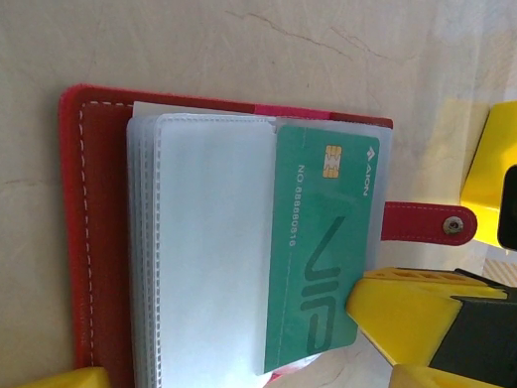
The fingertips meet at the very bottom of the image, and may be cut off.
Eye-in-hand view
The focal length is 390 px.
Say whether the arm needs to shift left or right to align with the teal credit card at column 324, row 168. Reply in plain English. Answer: Aligning the TCP with the teal credit card at column 324, row 168 requires a shift to the right.
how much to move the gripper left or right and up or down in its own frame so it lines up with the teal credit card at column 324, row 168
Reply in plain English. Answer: To line the gripper up with the teal credit card at column 324, row 168 in its own frame, it should move 25 mm right and 37 mm up.
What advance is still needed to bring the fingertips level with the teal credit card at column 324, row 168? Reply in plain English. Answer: In the gripper's forward direction, the gap from the tips to the teal credit card at column 324, row 168 measures 57 mm.
